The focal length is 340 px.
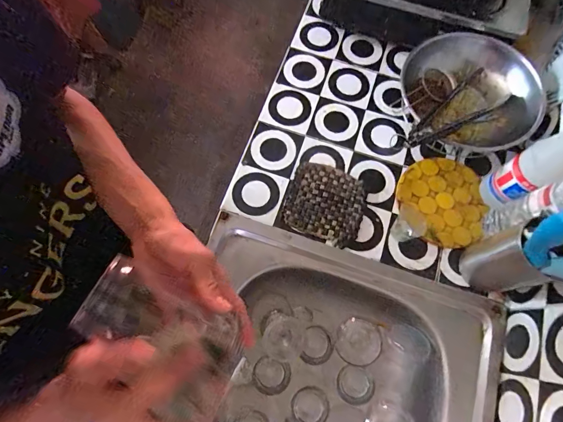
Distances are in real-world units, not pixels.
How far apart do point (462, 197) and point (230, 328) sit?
51.0 cm

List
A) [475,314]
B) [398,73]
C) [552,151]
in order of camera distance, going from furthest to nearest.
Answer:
[398,73], [475,314], [552,151]

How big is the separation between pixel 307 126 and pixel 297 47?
0.20m

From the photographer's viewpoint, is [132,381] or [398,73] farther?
[398,73]

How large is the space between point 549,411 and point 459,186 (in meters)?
0.36

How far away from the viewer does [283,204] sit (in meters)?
0.63

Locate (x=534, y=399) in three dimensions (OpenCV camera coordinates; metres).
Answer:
(0.340, 0.254, 0.462)

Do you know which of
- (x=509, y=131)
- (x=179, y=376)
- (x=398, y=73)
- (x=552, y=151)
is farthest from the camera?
(x=398, y=73)

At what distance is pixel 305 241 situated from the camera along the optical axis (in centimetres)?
60.0

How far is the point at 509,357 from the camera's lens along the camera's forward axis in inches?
20.63

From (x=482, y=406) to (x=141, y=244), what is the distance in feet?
1.83

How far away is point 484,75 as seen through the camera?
0.65 m

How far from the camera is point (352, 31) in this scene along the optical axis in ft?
2.47

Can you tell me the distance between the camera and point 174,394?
0.25 meters

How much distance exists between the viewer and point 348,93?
71.3 cm

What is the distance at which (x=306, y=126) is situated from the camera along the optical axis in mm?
679

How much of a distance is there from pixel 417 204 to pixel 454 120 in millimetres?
179

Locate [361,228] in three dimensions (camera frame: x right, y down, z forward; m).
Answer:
(0.143, 0.032, 0.617)

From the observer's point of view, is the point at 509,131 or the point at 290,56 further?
the point at 290,56

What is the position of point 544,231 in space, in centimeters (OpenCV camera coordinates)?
(28.0, 2.2, 36.6)

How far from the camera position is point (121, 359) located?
259 millimetres

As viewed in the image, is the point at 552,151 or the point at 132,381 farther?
the point at 552,151

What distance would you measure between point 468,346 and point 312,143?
443 mm
